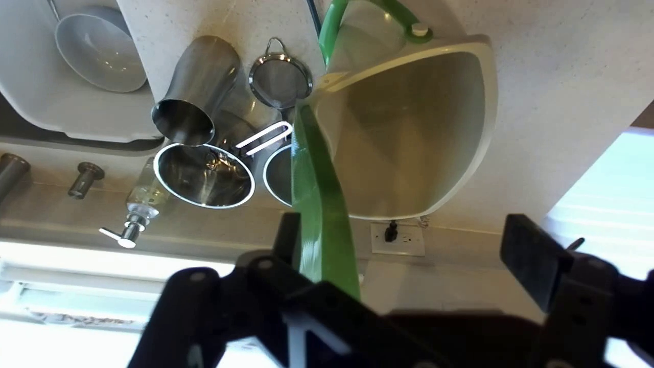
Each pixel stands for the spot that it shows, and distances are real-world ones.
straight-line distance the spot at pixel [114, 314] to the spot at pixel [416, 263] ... 654 millimeters
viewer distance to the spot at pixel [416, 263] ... 826 millimeters
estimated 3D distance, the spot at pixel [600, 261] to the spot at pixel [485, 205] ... 752 millimeters
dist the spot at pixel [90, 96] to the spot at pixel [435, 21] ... 775 millimeters
